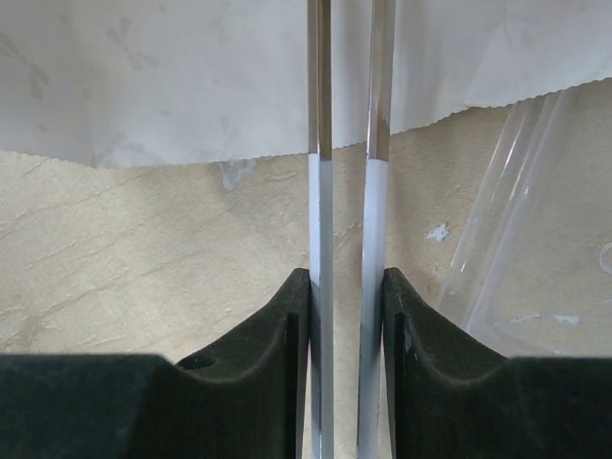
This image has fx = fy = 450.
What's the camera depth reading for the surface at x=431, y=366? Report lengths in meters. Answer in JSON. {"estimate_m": 0.068}
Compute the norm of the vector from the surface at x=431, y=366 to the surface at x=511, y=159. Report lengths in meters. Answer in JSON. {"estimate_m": 0.106}
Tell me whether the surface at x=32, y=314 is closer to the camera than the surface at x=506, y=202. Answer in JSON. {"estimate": false}
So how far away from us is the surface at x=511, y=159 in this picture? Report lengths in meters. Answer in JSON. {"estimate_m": 0.148}
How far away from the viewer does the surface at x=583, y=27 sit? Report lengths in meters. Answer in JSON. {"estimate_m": 0.131}
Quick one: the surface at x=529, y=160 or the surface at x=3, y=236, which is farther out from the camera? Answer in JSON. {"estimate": "surface at x=3, y=236"}
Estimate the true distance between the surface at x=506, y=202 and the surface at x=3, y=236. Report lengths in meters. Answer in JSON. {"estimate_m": 0.231}
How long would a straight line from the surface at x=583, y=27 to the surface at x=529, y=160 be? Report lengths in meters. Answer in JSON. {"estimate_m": 0.044}
